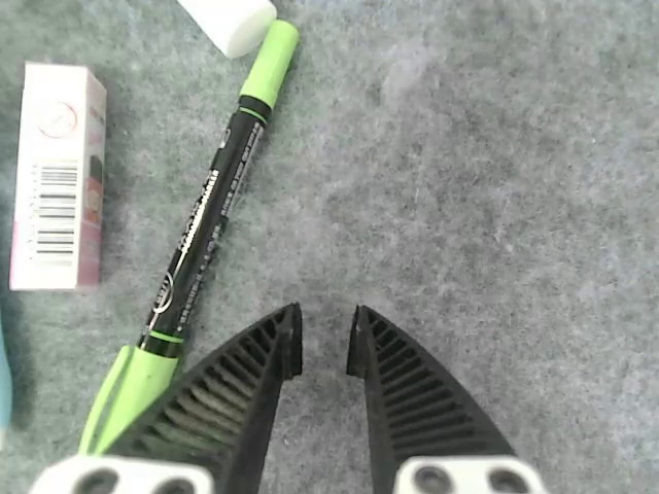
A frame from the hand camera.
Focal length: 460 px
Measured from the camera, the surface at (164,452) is 0.081 metres away.
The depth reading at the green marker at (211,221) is 0.133 metres.
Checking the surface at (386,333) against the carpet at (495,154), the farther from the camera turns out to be the carpet at (495,154).
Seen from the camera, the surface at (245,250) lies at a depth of 0.141 metres.
